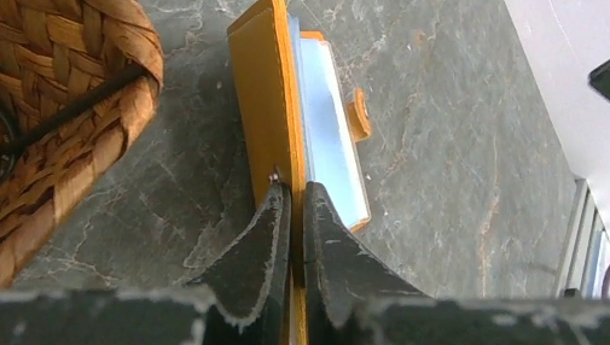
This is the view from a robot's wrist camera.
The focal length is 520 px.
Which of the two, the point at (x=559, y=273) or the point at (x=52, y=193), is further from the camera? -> point at (x=559, y=273)
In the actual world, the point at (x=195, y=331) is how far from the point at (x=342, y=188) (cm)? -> 18.6
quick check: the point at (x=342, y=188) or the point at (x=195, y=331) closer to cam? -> point at (x=195, y=331)
